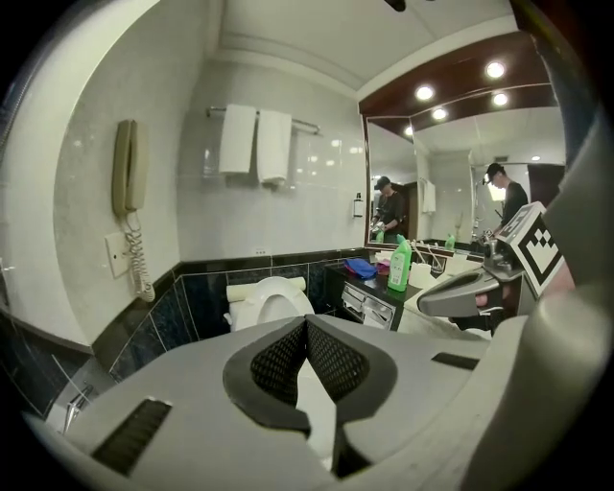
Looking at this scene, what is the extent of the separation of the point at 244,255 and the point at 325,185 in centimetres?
62.0

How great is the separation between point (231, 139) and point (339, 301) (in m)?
1.006

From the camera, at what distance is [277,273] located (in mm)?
795

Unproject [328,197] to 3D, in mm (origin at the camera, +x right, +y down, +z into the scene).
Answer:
(148, -292, 866)

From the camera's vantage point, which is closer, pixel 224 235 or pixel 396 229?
pixel 224 235

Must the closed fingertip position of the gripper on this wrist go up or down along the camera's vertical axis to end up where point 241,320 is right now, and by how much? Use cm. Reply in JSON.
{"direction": "down", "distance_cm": 24.3}

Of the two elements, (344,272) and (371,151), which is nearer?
(344,272)

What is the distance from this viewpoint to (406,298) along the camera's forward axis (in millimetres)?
488

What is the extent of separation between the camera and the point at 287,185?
745 millimetres

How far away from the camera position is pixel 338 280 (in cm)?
82.1

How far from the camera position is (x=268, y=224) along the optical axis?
0.734m

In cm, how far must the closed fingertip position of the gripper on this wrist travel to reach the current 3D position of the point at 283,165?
66.4

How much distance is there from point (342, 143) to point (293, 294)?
987 mm

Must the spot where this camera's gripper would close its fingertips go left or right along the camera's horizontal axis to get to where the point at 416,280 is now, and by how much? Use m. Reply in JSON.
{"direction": "right", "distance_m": 0.516}

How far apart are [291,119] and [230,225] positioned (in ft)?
2.073

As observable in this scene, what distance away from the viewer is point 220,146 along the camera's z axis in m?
0.512

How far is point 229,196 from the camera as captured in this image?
2.066 feet

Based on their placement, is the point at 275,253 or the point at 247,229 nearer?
the point at 247,229

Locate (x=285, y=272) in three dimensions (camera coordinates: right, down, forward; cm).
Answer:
(-11.0, 16.5, 81.5)

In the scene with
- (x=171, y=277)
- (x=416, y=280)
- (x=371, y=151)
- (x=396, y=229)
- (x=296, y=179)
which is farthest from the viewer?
(x=396, y=229)

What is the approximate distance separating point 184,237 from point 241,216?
0.291 meters

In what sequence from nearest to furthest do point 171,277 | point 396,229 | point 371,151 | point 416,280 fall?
point 171,277, point 416,280, point 371,151, point 396,229

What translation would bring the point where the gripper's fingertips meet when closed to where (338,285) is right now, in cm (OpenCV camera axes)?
(19.0, 19.0, 71.4)

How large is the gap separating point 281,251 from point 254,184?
1.242 ft

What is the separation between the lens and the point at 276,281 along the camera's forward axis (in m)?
0.579

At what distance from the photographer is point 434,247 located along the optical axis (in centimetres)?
76.8

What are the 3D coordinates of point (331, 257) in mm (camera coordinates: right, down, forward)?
(177, 88, 942)
